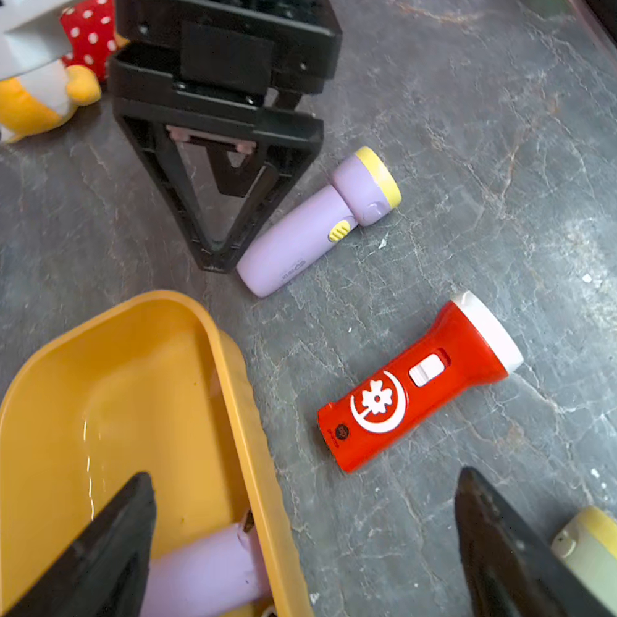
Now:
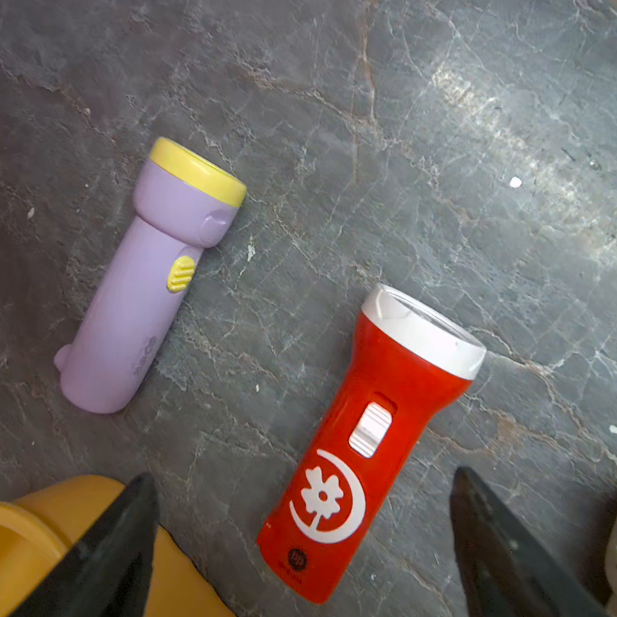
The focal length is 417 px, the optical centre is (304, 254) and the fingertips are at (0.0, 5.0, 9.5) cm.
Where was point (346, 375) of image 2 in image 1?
[422, 336]
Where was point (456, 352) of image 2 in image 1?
[506, 350]
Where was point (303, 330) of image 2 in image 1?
[397, 307]
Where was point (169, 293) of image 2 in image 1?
[327, 239]
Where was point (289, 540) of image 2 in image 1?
[341, 418]
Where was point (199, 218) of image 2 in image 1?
[368, 202]
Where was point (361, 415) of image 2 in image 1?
[423, 359]
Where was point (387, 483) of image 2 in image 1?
[422, 414]
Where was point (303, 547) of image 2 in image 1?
[349, 425]
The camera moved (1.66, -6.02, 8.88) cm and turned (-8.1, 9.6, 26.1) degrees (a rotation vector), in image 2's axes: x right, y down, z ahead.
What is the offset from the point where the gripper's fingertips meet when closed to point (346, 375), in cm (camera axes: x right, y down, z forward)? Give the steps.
In image 1: (422, 336)
Lens distortion: small
Corrected for the turn = (422, 336) rotated by (8.1, -9.6, -26.1) degrees = (360, 234)
Shift in y = 234 - 375 = -141 px
Pixels from centre = 234 - 254 = -20 px
Depth = (focal length × move down - pixels from centre × move ahead) / shift = (417 × (-6.02) - (-20) × 8.88) / (-141) = (-2510.34 - (-177.6)) / (-141) = -2332.74 / (-141) = 16.5 cm
Right of the camera ≈ 1.7 cm
Down from the camera ≈ 4.5 cm
Offset = (right, down, depth) - fingertips = (1.7, 4.5, 16.5) - (0.0, 5.0, 9.5) = (1.7, -0.5, 7.0) cm
Is that point where the fingertips would close? no
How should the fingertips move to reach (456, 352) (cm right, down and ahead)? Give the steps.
In image 1: (506, 350)
Lens distortion: small
Corrected for the turn = (506, 350) rotated by (8.1, -9.6, -26.1) degrees = (433, 211)
Shift in y = 211 - 352 = -141 px
Pixels from centre = 211 - 254 = -43 px
Depth = (focal length × move down - pixels from centre × move ahead) / shift = (417 × (-6.02) - (-43) × 8.88) / (-141) = (-2510.34 - (-381.84)) / (-141) = -2128.5 / (-141) = 15.1 cm
Right of the camera ≈ 5.5 cm
Down from the camera ≈ 3.3 cm
Offset = (right, down, depth) - fingertips = (5.5, 3.3, 15.1) - (0.0, 5.0, 9.5) = (5.5, -1.7, 5.6) cm
Is that point where the fingertips would close? no
